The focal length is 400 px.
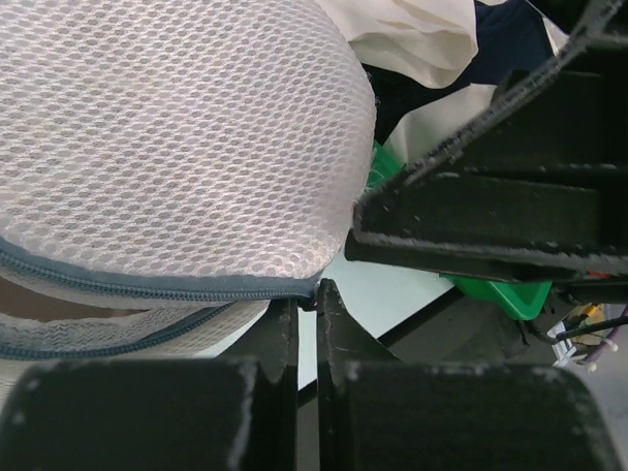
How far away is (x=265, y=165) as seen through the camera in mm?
123

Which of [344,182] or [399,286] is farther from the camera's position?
[399,286]

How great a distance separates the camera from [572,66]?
0.362 ft

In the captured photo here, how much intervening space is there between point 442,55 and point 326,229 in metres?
0.18

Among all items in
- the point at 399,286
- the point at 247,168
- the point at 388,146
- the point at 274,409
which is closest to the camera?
the point at 274,409

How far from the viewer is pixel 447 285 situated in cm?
35.6

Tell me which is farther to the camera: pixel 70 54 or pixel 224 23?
pixel 224 23

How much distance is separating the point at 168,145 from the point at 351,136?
0.06m

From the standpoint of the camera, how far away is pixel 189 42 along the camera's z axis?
12.0 centimetres

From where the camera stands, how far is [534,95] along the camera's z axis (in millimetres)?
112

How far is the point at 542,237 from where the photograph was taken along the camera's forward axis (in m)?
0.11

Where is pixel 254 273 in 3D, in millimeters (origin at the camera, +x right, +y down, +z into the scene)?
(-17, 10, 113)

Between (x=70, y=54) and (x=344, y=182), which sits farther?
(x=344, y=182)

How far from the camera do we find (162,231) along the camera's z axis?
0.11 meters

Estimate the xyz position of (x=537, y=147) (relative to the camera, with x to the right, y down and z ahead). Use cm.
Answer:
(6.2, -2.5, 11.2)

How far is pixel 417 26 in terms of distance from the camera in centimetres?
24.0

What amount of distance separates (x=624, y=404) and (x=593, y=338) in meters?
0.10

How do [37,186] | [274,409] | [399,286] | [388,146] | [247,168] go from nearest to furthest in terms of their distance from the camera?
[274,409], [37,186], [247,168], [388,146], [399,286]

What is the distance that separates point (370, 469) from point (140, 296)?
3.43 inches

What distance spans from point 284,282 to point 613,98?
104 mm

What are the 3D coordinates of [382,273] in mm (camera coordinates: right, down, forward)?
(55, 30, 326)

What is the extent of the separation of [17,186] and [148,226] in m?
0.03

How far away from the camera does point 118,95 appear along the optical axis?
108 mm
